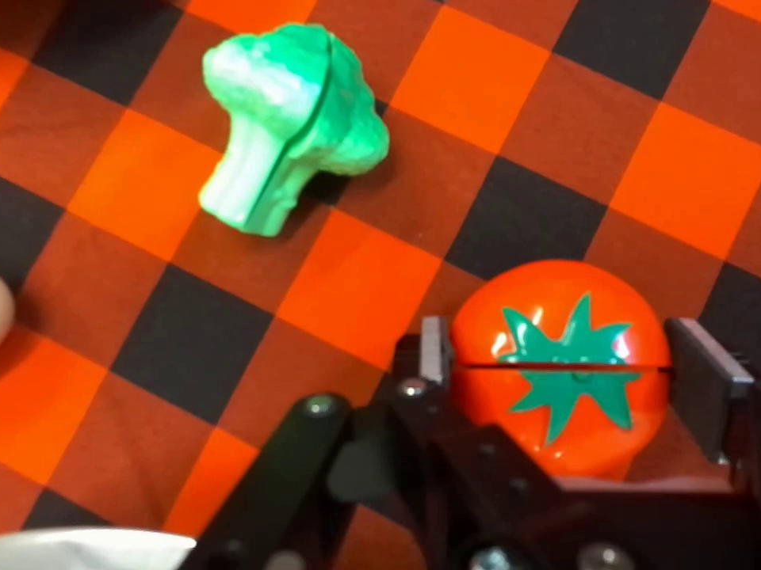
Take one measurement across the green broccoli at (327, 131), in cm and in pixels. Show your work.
Real size: about 4.4 cm
Edges: (230, 128), (388, 133)
Size in the image = sqrt((388 - 230)^2 + (133 - 128)^2) = 158 px
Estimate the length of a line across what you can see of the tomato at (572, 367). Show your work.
Real size: about 5.9 cm
Edges: (469, 297), (658, 426)
Size in the image = sqrt((658 - 469)^2 + (426 - 297)^2) = 229 px
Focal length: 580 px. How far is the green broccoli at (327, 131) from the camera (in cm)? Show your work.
Distance = focal length * real size / size in the image = 580 * 4.4 / 158 = 16.2 cm
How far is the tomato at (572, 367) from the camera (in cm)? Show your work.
Distance = focal length * real size / size in the image = 580 * 5.9 / 229 = 14.9 cm
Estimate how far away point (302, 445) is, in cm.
10.4
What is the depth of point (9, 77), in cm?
20.8
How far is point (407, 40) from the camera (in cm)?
20.4
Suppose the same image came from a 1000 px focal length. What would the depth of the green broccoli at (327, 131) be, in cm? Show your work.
Distance = focal length * real size / size in the image = 1000 * 4.4 / 158 = 27.8 cm
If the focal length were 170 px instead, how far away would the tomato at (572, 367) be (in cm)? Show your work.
Distance = focal length * real size / size in the image = 170 * 5.9 / 229 = 4.4 cm
